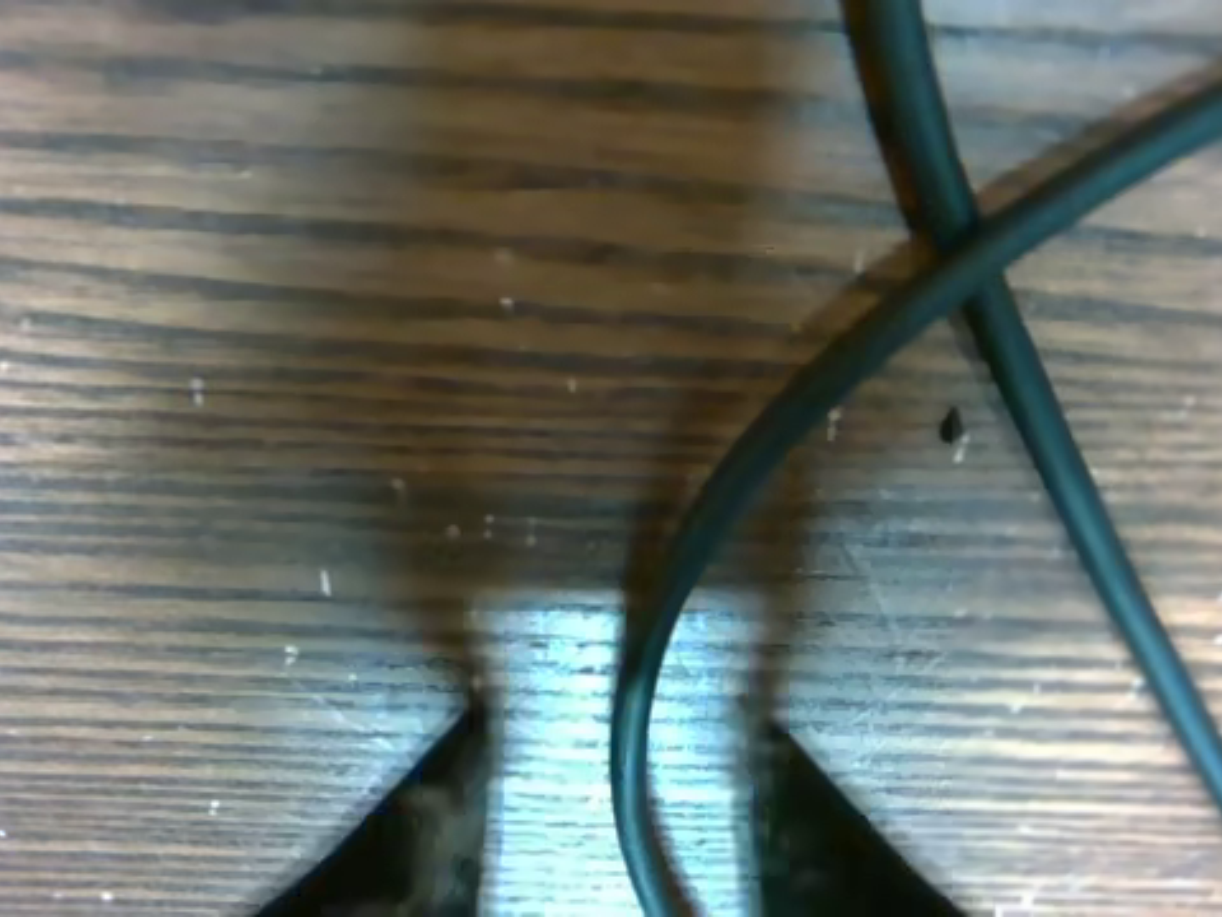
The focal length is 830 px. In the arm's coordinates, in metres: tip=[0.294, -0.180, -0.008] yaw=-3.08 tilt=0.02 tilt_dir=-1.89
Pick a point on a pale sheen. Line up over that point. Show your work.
Pale sheen: pixel (551, 701)
Going straight down, the gripper lands at: (620, 750)
Gap right in the image ≈ -0.009 m
Gap up in the image ≈ 0.007 m
Image right, in the arm's axes = (cos(yaw), sin(yaw)) = (cos(-3.08), sin(-3.08)) = (-0.998, -0.062)
Image up, in the arm's axes = (-sin(yaw), cos(yaw)) = (0.062, -0.998)
Move = gap right × image right + gap up × image up = -0.009 × (-0.998, -0.062) + 0.007 × (0.062, -0.998) = (0.009, -0.006) m
Goal = tip + move = (0.294, -0.180) + (0.009, -0.006) = (0.303, -0.186) m
Length of the move = √(0.009² + (-0.006)²) = 0.011 m
Lined up before the move (within 0.02 m)? 0.011 < 0.02, so yes
